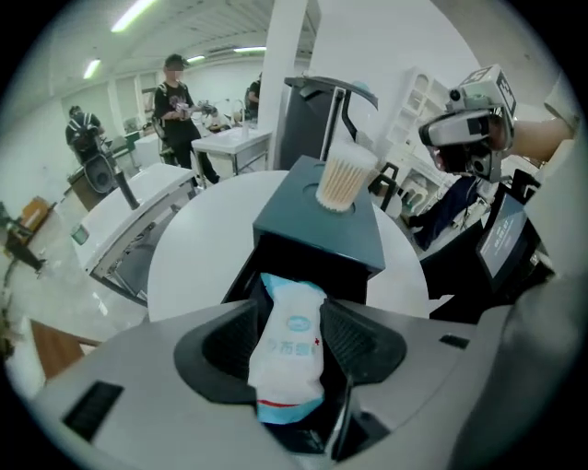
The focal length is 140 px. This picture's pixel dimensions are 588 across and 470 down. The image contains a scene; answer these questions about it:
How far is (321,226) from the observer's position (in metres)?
0.171

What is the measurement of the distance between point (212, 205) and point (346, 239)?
271mm

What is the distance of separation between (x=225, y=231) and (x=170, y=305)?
0.487 ft

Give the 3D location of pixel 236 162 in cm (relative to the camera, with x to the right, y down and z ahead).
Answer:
(-47.5, -60.0, 103.3)

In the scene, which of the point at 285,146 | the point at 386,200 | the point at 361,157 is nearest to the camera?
the point at 361,157

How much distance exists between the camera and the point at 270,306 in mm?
170

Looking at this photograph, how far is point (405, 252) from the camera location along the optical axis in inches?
11.09

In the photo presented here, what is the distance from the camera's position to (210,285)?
0.173 metres

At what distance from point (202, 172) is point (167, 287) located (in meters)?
1.395

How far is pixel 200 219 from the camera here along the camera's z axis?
24.6cm

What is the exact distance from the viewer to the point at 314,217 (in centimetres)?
18.0

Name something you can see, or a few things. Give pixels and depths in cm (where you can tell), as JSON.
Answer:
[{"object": "small packet", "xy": [288, 354]}, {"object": "box", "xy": [317, 216], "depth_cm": 18.2}, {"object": "white bench", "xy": [241, 139], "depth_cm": 107.0}, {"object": "round tub", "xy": [341, 179], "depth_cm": 15.7}]

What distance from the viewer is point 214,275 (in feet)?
0.599

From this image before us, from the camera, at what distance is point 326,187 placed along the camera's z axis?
0.174 meters

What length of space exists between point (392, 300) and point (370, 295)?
0.166ft

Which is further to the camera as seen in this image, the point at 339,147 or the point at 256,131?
the point at 256,131

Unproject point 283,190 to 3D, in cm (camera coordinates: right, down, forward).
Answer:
(-1.6, -6.7, 20.4)
